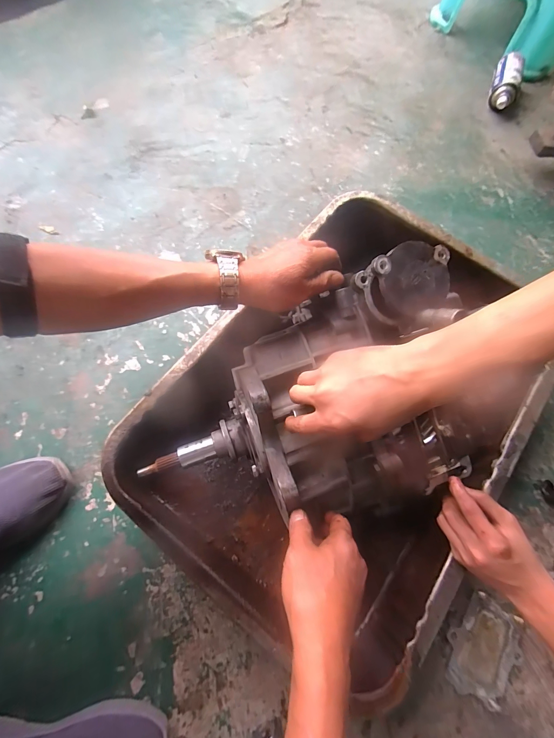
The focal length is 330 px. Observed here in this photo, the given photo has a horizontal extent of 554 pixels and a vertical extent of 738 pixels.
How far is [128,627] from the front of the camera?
435 mm

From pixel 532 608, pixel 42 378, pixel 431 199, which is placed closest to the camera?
pixel 532 608

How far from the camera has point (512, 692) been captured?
422 millimetres

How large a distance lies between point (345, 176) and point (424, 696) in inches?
35.34

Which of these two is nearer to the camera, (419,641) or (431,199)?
(419,641)

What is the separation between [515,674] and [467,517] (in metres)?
0.285

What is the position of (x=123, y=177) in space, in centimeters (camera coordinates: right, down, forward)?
(-32.7, -40.9, 69.5)

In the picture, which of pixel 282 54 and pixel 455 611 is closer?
pixel 455 611

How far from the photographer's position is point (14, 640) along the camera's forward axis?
423 millimetres

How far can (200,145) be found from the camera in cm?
73.5

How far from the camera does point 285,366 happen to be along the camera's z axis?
1.169 feet

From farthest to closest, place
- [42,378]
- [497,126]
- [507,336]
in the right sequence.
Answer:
[497,126]
[42,378]
[507,336]

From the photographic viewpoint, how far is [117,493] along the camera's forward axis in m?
0.394

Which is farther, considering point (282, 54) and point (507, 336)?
point (282, 54)

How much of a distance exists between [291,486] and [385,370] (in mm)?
161

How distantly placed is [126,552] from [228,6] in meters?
1.398

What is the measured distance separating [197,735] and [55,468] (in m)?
0.384

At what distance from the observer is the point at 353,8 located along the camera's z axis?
0.922m

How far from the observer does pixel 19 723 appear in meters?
0.389

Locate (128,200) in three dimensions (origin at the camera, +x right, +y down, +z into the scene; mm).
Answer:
(-303, -345, 666)

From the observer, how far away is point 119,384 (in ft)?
1.786

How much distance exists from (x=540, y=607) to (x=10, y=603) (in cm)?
64.3

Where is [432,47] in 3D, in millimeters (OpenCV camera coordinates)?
(425, -878, 887)
